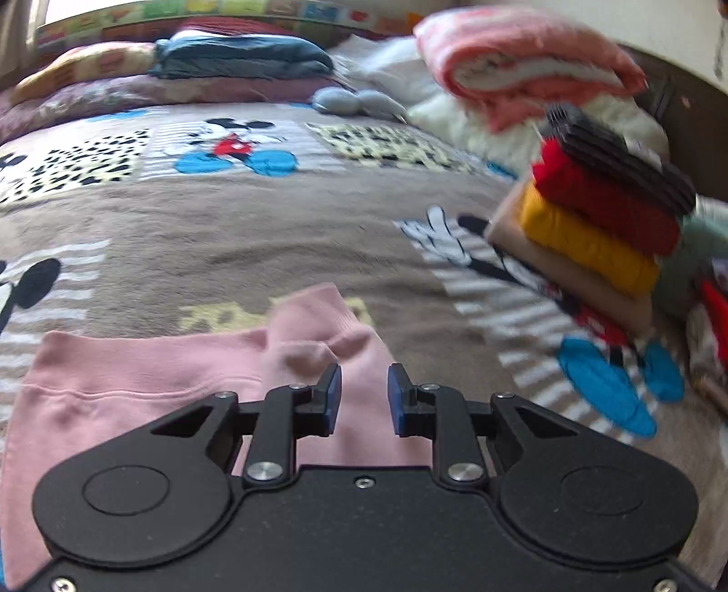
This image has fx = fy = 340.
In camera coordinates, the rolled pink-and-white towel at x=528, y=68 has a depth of 594mm.
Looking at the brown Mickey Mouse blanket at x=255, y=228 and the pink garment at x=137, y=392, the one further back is the brown Mickey Mouse blanket.
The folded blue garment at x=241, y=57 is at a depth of 799mm.
